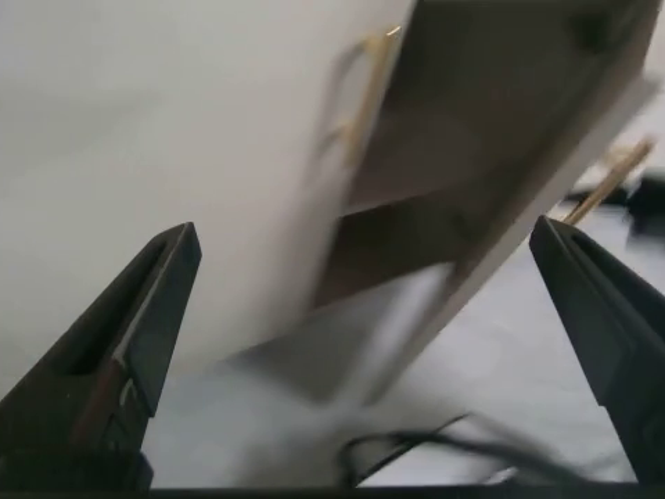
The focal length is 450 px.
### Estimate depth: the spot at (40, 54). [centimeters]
34.2 cm

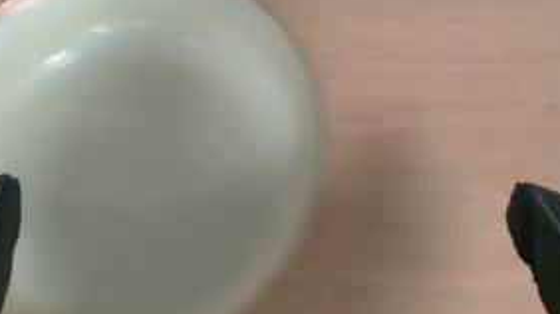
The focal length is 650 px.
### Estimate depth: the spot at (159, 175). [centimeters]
23.5 cm

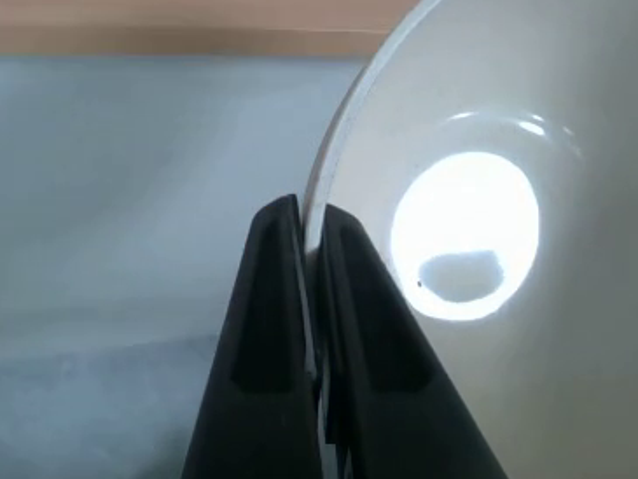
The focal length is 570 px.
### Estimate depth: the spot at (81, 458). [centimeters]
79.3 cm

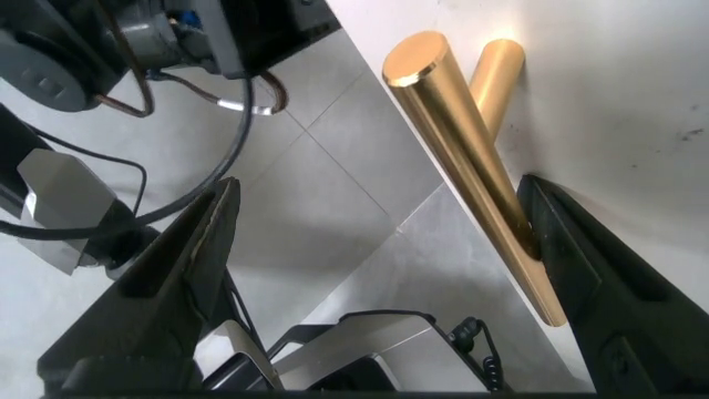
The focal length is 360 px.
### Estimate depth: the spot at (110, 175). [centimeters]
59.3 cm

